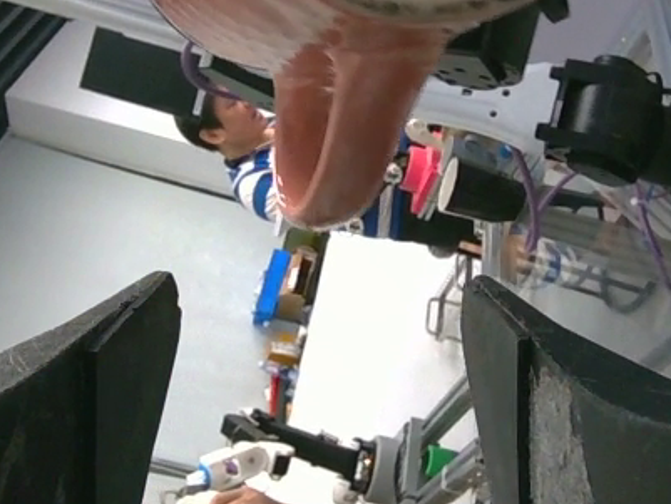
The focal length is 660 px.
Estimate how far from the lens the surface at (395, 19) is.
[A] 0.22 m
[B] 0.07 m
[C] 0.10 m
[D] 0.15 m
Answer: [B] 0.07 m
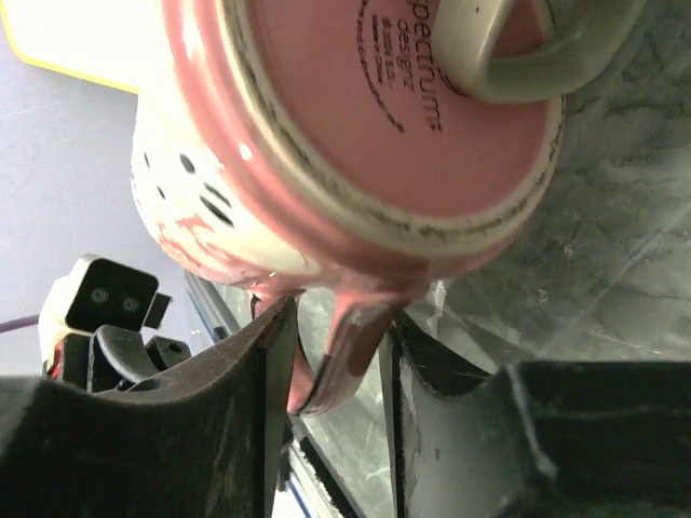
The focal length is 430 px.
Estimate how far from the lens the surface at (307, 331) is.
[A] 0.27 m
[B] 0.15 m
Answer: [A] 0.27 m
